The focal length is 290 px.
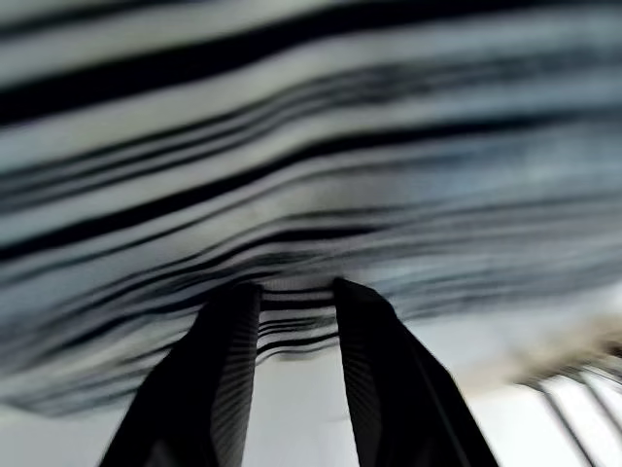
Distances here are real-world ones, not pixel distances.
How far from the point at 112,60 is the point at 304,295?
0.076m

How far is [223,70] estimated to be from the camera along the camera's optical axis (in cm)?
6.2

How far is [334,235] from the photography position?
0.269 ft

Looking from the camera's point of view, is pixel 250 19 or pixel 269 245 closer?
pixel 250 19

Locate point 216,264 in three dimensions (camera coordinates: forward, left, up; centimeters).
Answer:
(8.2, 2.6, -0.3)

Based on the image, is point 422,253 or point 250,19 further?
point 422,253

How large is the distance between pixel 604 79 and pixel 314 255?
3.68 inches

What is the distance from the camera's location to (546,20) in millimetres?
67

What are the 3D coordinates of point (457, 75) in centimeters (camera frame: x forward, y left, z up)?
(7.1, -3.6, 4.3)

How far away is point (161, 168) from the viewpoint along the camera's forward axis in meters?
0.067

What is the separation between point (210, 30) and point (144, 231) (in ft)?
0.148

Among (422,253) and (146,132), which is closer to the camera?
(146,132)

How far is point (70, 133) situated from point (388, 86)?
0.072 meters

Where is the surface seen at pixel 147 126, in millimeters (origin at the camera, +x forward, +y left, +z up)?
(66, 36, 28)

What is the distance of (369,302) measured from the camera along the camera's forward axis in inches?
2.78

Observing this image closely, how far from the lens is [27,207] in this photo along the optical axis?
0.229ft

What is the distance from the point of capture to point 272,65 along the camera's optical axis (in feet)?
0.207

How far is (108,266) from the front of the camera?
0.074 metres

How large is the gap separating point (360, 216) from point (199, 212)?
4.0 cm

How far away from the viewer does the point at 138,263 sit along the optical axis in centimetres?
7.5

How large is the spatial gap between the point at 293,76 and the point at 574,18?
2.72 inches
